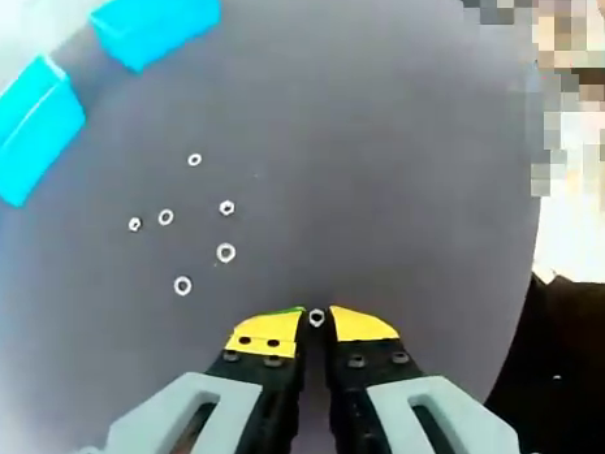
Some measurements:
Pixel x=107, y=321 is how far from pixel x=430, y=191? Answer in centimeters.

21.5 cm

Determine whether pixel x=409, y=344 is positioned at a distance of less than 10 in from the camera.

yes

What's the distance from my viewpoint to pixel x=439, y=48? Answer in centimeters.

22.8 cm

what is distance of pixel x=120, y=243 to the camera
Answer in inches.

5.8 in

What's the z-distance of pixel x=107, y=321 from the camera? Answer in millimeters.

128 mm

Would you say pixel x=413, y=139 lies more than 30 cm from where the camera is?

no

